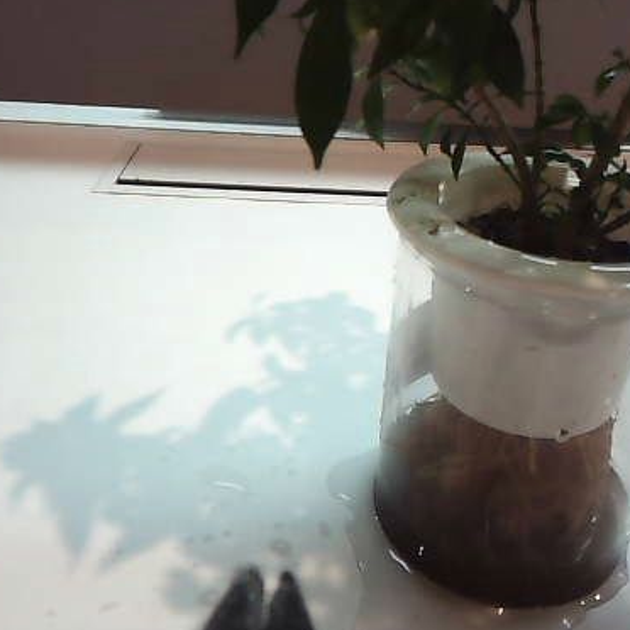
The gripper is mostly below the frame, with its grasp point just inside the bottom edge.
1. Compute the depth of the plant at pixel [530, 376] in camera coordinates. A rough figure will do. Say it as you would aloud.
Twenty-four centimetres.
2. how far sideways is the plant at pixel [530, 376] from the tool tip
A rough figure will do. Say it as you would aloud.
Right: seven centimetres.
